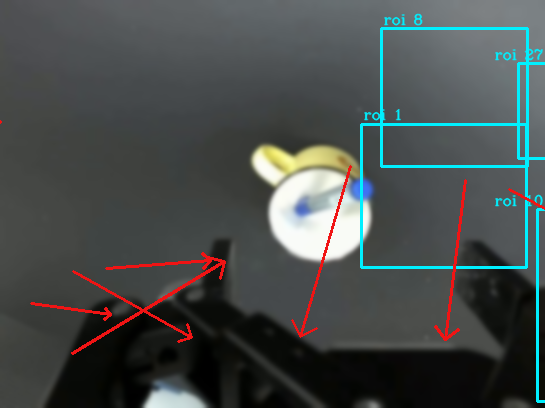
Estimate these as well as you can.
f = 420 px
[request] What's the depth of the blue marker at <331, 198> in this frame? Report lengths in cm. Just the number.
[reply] 36.3
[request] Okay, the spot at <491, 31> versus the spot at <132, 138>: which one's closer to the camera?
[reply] spot at <491, 31>
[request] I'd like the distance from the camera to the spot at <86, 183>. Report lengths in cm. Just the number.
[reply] 50.1
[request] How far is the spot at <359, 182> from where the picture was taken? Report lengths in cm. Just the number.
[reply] 33.3
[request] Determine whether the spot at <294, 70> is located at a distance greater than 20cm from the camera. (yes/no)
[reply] yes
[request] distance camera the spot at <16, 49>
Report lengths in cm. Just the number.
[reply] 44.5
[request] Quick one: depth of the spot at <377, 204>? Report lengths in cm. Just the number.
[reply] 45.7
